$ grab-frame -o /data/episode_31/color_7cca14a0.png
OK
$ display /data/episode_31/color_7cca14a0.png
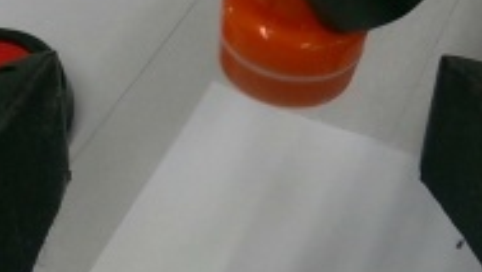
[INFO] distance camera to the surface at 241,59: 9.8 centimetres
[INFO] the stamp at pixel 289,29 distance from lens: 9.3 centimetres
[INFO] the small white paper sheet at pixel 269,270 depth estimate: 16.6 centimetres
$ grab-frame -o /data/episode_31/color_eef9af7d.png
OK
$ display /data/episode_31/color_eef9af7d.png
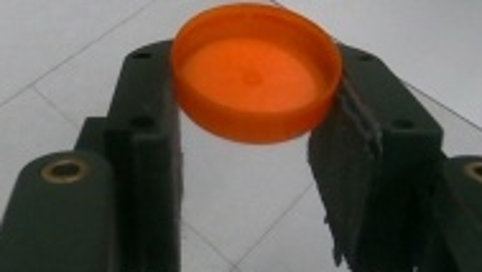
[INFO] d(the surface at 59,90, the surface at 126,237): 11.3 centimetres
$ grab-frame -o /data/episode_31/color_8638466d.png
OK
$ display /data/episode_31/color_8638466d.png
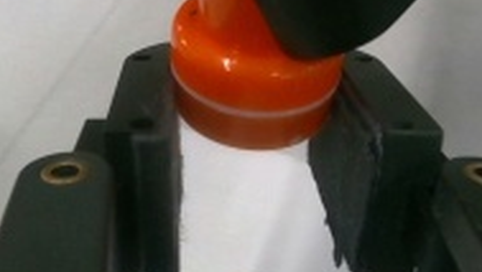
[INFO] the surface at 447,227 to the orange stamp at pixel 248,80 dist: 3.5 centimetres
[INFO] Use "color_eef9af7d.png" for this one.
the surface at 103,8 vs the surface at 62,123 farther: The surface at 103,8
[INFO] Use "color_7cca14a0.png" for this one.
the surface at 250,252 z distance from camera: 17.0 centimetres
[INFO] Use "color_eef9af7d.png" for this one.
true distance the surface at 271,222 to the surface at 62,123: 7.4 centimetres
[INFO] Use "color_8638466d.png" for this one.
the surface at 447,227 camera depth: 7.7 centimetres
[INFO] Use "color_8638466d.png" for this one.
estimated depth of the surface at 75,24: 21.2 centimetres
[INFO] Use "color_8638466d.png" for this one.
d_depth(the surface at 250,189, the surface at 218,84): 8.7 centimetres
